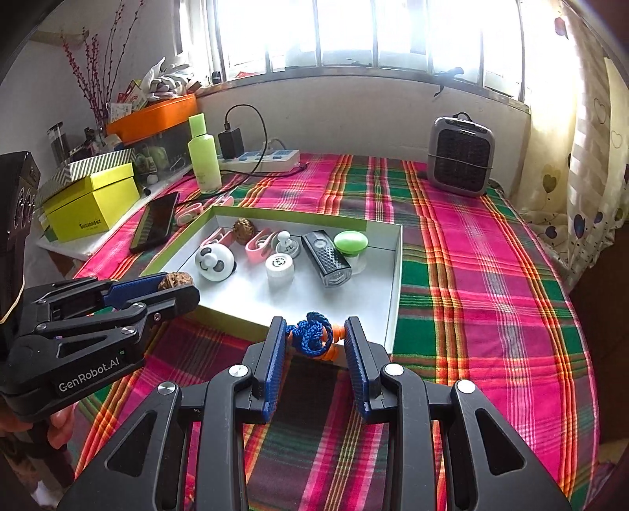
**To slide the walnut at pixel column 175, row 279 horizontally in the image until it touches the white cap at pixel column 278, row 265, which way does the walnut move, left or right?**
Right.

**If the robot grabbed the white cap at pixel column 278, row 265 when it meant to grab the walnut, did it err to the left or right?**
Right.

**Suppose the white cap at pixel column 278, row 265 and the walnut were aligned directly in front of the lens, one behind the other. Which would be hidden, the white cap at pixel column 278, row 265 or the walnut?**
The white cap.

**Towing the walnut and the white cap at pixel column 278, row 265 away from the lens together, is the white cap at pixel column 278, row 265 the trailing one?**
No.

